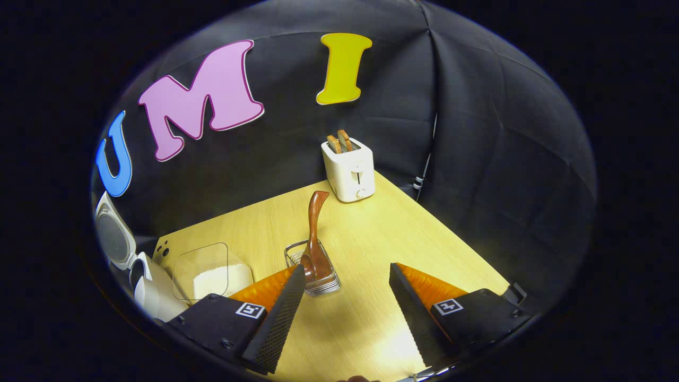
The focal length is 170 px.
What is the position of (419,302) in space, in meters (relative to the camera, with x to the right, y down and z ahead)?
(0.047, 0.072, 0.075)

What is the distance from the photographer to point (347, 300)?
27.7 cm

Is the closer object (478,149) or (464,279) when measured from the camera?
(464,279)

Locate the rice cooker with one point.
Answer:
[151, 289]

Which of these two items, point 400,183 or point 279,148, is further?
point 400,183

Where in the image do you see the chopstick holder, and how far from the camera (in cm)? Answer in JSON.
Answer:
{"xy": [325, 286], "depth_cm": 26.7}

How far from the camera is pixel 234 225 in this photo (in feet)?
1.67

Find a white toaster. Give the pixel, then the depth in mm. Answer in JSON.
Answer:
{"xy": [348, 170], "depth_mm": 454}

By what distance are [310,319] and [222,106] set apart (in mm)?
575

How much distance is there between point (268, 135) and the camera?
0.44 meters

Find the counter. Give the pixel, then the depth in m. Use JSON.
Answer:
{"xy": [371, 249], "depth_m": 0.378}

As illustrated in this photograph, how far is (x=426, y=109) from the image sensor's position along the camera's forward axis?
20.63 inches

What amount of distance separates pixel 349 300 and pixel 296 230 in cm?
26.6

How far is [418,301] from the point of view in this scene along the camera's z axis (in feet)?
0.25

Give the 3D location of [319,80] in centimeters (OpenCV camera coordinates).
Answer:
(-6.0, -37.2, 37.9)

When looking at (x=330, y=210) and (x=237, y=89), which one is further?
(x=330, y=210)

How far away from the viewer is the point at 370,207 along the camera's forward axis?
1.658ft

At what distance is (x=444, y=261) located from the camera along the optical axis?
1.009 ft

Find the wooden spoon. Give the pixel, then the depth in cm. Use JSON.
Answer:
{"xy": [314, 233], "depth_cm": 29.3}

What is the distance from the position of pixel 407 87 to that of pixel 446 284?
664 millimetres

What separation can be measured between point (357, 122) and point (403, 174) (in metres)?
0.34

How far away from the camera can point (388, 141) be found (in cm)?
61.7
